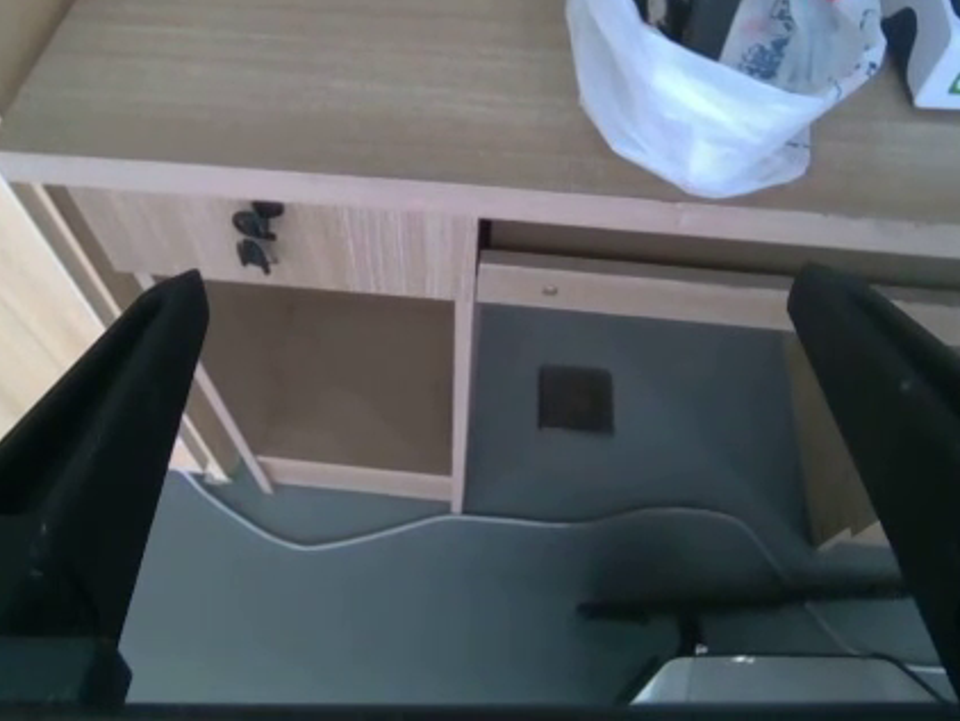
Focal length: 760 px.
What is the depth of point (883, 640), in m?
1.000
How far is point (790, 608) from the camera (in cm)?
102.0
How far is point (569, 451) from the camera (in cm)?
114.0
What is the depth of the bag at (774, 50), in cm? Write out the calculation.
True span ≈ 17.5 cm
Edges: (574, 50), (883, 50)
Span in pixels = 883 - 574 = 309 px
Distance = focal length × true span / span in pixels = 760 × 17.5 / 309 = 43.0 cm
